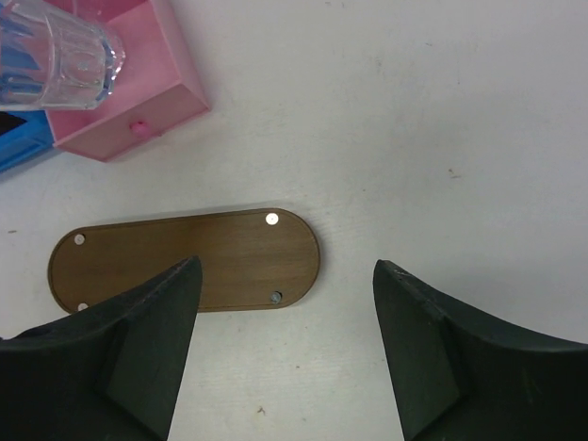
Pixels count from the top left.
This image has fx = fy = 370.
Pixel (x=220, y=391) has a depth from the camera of 0.396 meters.
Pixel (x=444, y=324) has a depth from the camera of 0.082 meters.
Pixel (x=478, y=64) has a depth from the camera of 0.373 meters.
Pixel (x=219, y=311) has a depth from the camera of 0.376 meters.
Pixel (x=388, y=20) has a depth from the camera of 0.393 meters.
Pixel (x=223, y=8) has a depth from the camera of 0.429 meters.
